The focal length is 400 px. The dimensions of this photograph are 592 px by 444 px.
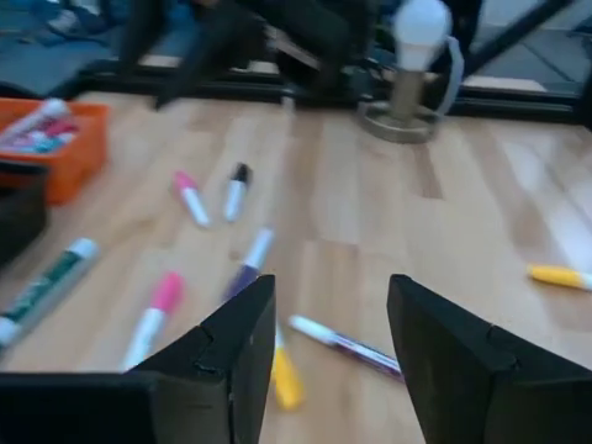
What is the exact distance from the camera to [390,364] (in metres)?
0.239

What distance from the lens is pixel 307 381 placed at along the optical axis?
0.785 feet

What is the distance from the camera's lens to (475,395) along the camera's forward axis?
6.4 cm

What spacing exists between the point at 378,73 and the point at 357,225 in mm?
299

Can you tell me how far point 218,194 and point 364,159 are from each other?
0.173m

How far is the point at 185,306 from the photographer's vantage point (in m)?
0.282

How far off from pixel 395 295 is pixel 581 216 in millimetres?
378

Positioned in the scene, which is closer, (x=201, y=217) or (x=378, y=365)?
(x=378, y=365)

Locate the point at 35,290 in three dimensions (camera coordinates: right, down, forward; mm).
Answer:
(-177, 46, 268)

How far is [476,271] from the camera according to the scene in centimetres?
31.7

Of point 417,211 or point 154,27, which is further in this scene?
point 417,211

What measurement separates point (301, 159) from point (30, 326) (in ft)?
0.973

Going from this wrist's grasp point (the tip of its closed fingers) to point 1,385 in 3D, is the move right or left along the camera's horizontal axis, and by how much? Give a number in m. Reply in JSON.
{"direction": "left", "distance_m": 0.037}

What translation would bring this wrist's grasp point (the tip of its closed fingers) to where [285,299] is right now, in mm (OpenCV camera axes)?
(-18, 36, 181)

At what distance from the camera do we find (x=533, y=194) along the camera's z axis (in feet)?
1.346

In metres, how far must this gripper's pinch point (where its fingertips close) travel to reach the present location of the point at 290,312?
0.178

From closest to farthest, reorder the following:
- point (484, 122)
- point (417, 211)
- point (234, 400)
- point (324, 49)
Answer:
point (234, 400) < point (324, 49) < point (417, 211) < point (484, 122)

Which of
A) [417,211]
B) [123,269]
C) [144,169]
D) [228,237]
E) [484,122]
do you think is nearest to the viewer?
[123,269]

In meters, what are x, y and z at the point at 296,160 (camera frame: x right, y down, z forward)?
(0.001, -0.069, 0.451)

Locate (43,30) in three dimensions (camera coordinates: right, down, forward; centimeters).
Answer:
(-231.8, -176.2, 365.8)

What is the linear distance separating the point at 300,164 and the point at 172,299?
0.727 feet

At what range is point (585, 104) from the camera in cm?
53.6

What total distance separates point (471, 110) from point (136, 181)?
1.485ft

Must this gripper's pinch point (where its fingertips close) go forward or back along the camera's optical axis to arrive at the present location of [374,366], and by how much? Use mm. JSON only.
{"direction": "forward", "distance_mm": 139}

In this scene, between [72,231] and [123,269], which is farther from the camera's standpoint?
[72,231]

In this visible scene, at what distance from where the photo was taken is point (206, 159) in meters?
0.448

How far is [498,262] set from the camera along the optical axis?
1.073ft
